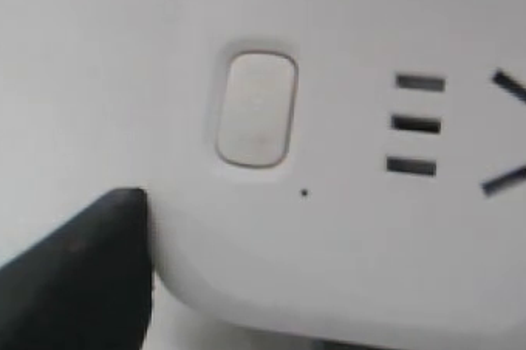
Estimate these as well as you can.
the power strip at x=406, y=243 from gripper fingertips = 0.015 m
